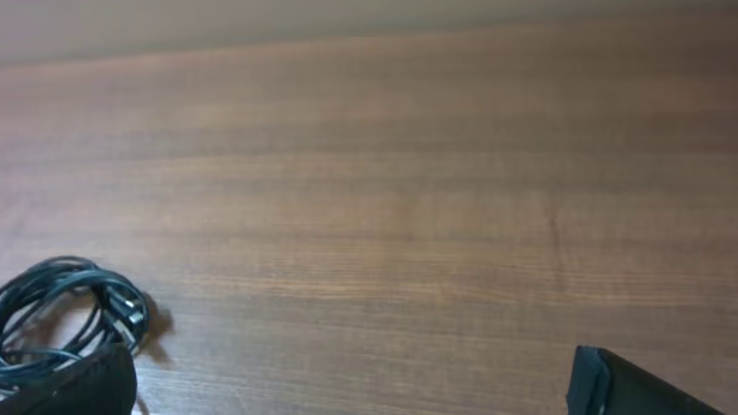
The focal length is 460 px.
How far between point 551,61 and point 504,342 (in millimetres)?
326

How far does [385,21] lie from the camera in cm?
57.0

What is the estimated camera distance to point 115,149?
46.0 cm

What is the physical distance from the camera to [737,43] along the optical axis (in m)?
0.452

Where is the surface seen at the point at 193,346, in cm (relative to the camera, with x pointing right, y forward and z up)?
(-11.1, 28.8, -8.7)

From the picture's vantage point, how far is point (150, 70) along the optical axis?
0.580 m

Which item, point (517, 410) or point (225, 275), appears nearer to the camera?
point (517, 410)

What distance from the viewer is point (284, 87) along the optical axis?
1.653 feet

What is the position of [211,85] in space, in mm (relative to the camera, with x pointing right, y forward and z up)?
(-183, 528, 142)

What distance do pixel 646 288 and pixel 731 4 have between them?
428mm

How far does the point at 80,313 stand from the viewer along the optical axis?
0.317m

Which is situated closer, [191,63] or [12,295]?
[12,295]

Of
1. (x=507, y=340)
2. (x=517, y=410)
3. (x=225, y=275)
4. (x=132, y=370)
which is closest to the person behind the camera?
(x=132, y=370)

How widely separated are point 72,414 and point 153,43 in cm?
65.0

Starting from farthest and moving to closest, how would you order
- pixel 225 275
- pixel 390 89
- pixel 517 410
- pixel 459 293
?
pixel 390 89 > pixel 225 275 > pixel 459 293 > pixel 517 410

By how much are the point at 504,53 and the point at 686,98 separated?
6.94 inches

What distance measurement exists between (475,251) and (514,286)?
3.6 cm

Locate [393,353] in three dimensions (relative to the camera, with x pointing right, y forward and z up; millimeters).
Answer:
(14, 269, -85)

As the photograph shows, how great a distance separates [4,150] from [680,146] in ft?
2.140

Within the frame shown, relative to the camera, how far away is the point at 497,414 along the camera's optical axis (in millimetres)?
239

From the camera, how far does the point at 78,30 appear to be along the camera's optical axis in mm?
612

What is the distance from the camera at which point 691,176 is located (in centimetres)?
33.6

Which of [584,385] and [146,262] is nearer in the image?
[584,385]
